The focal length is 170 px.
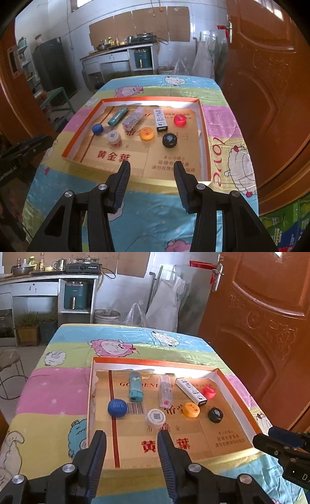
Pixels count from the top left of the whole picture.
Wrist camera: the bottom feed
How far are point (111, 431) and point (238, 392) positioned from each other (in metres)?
0.344

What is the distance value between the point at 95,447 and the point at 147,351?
0.392 metres

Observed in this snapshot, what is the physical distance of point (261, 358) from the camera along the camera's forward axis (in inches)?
25.54

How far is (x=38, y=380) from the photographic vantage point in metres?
0.275

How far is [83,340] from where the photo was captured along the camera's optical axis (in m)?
0.441

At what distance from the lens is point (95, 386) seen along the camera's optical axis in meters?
0.303

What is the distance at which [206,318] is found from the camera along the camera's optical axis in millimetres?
1027

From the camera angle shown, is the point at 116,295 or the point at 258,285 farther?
the point at 116,295

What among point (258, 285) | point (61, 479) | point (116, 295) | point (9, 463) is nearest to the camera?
point (61, 479)

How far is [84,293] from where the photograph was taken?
1.412 metres

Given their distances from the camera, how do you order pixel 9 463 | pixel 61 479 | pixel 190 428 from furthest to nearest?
pixel 190 428
pixel 9 463
pixel 61 479

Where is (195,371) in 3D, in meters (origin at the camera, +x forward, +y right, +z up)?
(0.405, 0.096, 0.015)

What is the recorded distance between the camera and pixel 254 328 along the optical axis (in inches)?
26.95

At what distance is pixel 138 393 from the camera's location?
0.292 metres

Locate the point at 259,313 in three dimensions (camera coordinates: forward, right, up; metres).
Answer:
(0.644, 0.478, 0.296)

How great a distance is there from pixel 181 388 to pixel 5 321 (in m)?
1.920

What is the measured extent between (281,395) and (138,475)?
632mm

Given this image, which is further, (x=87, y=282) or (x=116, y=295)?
(x=116, y=295)

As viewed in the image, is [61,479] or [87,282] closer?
[61,479]

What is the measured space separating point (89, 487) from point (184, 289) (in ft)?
5.054

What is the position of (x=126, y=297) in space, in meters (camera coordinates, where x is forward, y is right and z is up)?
(1.856, -0.308, 0.946)

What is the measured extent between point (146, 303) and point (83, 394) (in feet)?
6.194

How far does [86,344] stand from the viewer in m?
0.428
